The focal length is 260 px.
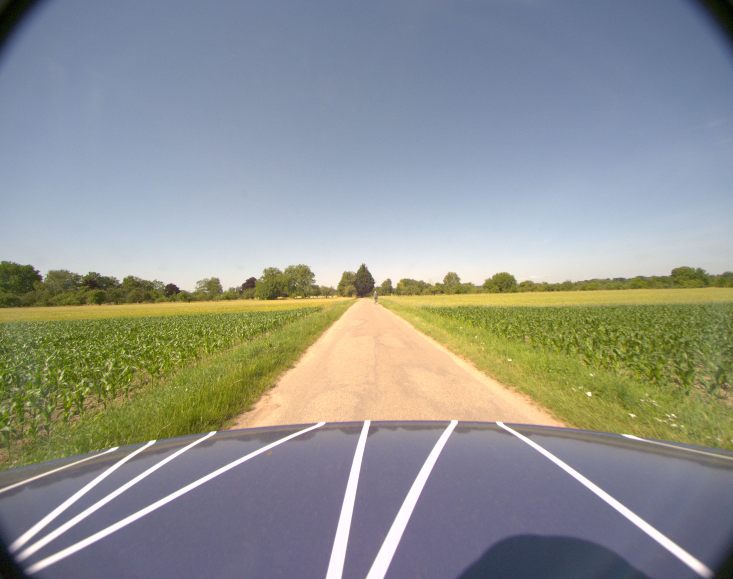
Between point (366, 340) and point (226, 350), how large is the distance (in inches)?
167

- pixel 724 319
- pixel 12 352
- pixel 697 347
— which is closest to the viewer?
pixel 697 347

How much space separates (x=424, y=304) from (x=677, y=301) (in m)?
27.2

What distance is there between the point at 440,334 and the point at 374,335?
2.40 m

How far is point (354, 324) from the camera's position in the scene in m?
13.2

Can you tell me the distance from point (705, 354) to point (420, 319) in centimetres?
893

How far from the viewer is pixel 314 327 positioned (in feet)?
35.3

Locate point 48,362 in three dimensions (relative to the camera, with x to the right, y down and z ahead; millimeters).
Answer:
(-8856, 1944, 7129)

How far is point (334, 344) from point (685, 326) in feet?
49.3

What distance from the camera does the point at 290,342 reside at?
25.4ft

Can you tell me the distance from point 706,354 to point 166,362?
13.9 m

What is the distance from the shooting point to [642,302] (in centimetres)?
2847

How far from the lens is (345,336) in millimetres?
9583

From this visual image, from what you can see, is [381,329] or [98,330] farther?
[98,330]

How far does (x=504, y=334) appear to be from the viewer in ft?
28.4

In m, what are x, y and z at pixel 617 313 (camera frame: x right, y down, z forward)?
(17.32, 1.48, 17.86)

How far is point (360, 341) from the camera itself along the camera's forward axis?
8561mm

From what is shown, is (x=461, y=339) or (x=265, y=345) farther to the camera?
(x=461, y=339)

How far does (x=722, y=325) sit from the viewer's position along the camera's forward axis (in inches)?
455

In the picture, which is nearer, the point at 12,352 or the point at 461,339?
the point at 461,339

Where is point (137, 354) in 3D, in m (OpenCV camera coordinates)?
(-6.52, 1.75, 7.29)

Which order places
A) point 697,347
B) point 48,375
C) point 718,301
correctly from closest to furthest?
point 48,375, point 697,347, point 718,301

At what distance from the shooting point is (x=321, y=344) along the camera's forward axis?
27.3ft
